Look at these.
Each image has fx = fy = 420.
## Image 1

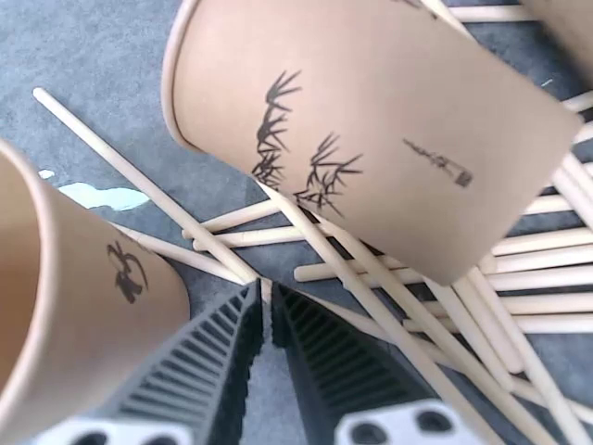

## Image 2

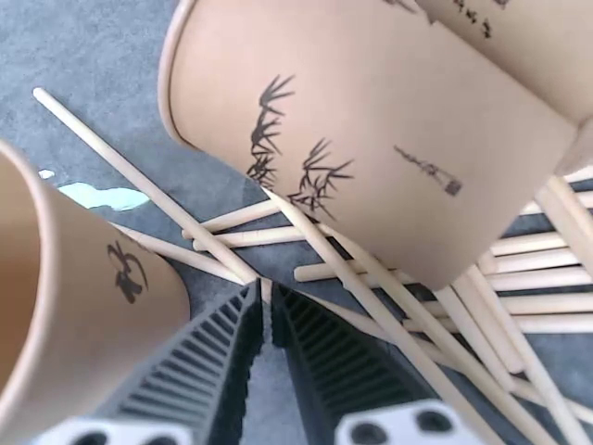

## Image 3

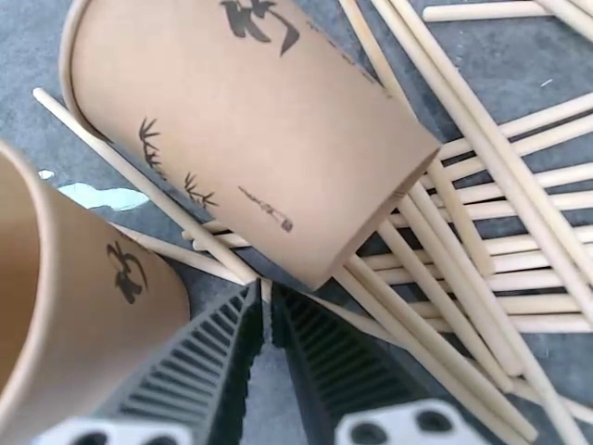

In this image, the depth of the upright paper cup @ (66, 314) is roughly 85 millimeters.
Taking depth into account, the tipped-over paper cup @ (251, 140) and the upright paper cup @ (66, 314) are 56 millimeters apart.
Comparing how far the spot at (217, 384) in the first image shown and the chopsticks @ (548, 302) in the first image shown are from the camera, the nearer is the spot at (217, 384) in the first image shown.
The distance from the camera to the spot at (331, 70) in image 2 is 95 millimeters.
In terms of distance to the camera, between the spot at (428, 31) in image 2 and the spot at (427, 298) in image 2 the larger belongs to the spot at (427, 298) in image 2.
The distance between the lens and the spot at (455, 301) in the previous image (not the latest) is 135 millimeters.
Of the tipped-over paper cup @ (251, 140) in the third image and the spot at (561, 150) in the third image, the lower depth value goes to the tipped-over paper cup @ (251, 140) in the third image.
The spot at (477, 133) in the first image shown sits 97 millimeters from the camera.
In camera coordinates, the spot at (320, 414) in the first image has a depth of 81 millimeters.
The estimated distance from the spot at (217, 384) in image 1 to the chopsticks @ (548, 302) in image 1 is 111 millimeters.
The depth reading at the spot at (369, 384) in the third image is 86 millimeters.
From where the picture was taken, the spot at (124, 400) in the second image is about 81 millimeters away.
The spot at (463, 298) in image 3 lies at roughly 136 millimeters from the camera.
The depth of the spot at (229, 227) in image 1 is 163 millimeters.
